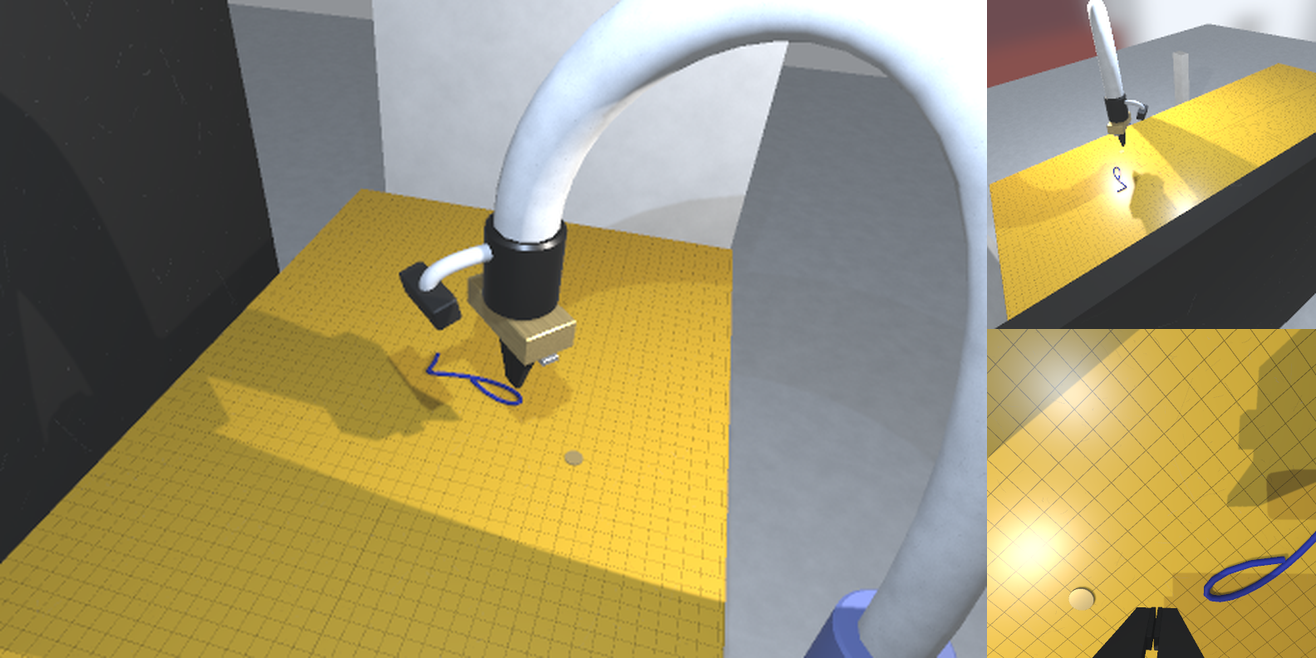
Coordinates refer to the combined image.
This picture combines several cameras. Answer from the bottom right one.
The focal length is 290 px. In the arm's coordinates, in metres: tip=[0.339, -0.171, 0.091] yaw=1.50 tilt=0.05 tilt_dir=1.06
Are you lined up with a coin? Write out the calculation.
Coin: pixel (1081, 598)
Where the gripper would land: (1160, 550)
Offset right in the picture ~ -0.059 m
Offset up in the picture ~ -0.037 m
Picture right, in the arm's axes = (cos(yaw), sin(yaw)) = (cos(1.50), sin(1.50)) = (0.071, 0.997)
Picture up, in the arm's axes = (-sin(yaw), cos(yaw)) = (-0.997, 0.071)
Move = offset right * picture right + offset up * picture up = -0.059 * (0.071, 0.997) + (-0.037) * (-0.997, 0.071) = (0.033, -0.061) m
New position = tip + move = (0.339, -0.171) + (0.033, -0.061) = (0.372, -0.232) m
Length of the move = sqrt(0.033**2 + (-0.061)**2) = 0.069 m
Lined up (within 0.02 m)? 0.069 >= 0.02, so no
